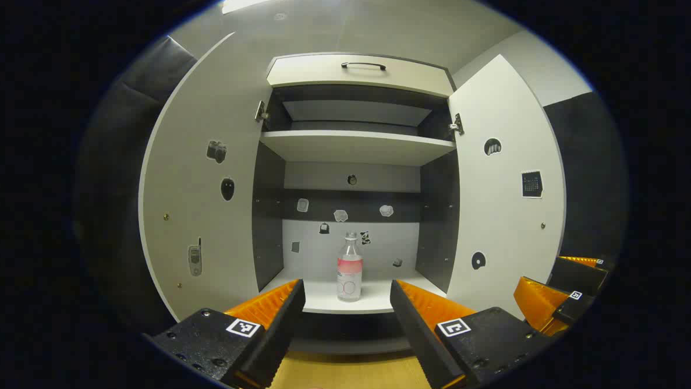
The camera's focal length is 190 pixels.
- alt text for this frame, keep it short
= Open cabinet with a bottle, seen past gripper fingers
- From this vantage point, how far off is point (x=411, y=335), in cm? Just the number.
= 7.5
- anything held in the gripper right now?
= No, it's empty
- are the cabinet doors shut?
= No, they're open
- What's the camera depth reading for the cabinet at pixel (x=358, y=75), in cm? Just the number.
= 37.5
